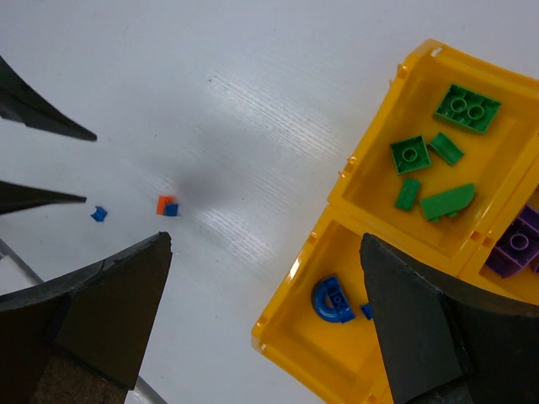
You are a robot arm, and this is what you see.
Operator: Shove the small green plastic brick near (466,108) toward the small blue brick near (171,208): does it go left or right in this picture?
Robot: Left
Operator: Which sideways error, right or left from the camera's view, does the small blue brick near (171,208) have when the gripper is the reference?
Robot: Left
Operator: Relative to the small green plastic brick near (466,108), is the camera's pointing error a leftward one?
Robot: Yes
